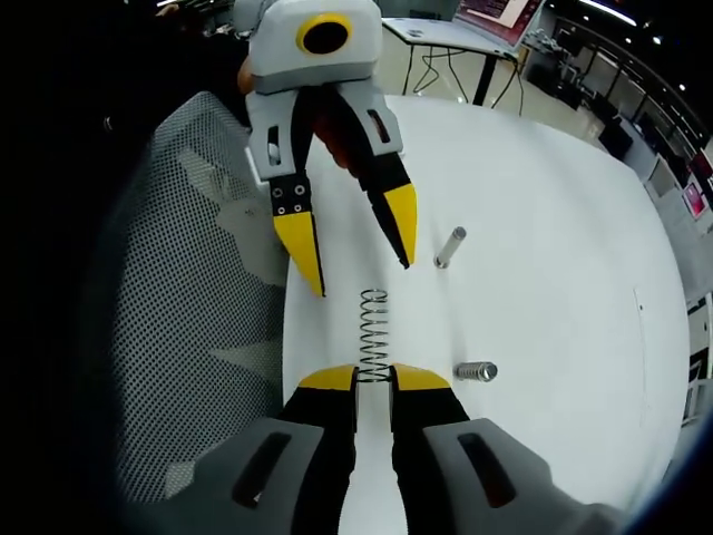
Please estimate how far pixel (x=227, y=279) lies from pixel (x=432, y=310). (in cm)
19.3 centimetres

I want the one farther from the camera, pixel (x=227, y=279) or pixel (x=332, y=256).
Pixel (x=332, y=256)

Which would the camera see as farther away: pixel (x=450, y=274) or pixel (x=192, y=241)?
Pixel (x=450, y=274)

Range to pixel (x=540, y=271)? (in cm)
23.2 centimetres

